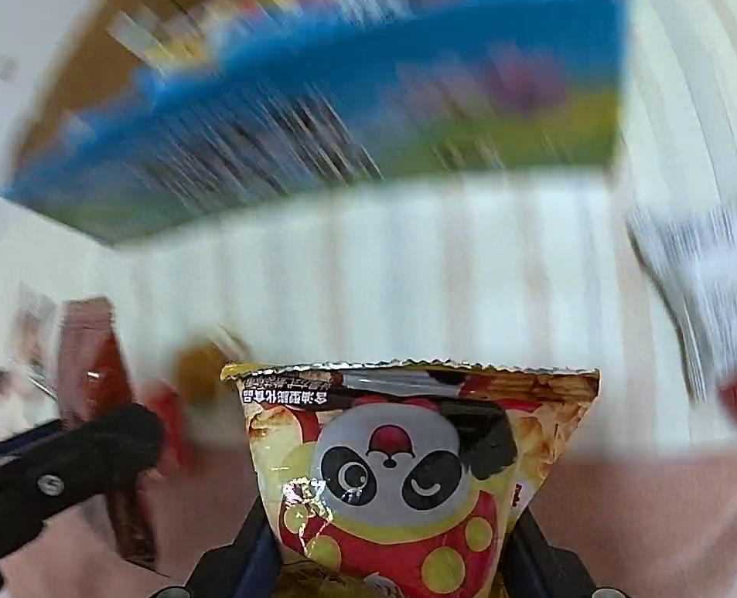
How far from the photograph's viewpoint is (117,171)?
23.3 centimetres

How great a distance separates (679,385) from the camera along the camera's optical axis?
0.580 ft

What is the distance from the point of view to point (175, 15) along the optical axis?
371mm

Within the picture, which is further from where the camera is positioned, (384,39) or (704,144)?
(704,144)

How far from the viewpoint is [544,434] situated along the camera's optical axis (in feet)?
0.27

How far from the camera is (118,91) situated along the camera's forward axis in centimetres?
32.5

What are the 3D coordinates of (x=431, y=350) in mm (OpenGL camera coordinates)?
(30, -25, -228)

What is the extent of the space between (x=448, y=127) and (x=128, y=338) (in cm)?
27.0

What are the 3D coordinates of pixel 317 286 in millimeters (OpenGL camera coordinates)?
(-28, 7, -261)

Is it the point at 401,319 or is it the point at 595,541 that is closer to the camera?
the point at 595,541

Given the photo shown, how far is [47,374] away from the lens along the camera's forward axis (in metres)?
0.37

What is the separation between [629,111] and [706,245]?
0.265ft

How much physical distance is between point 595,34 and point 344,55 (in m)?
0.09

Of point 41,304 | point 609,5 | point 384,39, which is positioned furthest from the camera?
point 41,304

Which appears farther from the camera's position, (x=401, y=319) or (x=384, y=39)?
(x=401, y=319)

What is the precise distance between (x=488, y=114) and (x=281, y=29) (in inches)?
3.48

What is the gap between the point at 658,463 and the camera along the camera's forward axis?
0.574 feet

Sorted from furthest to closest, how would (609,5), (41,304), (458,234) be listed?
1. (41,304)
2. (458,234)
3. (609,5)

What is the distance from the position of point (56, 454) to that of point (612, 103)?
0.22m

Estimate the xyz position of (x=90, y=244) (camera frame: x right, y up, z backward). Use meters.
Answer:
(-0.242, 0.057, -0.368)

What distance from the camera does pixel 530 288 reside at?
21.3 centimetres

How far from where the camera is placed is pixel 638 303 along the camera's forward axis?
19.1cm

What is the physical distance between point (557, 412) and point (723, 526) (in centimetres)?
15.8
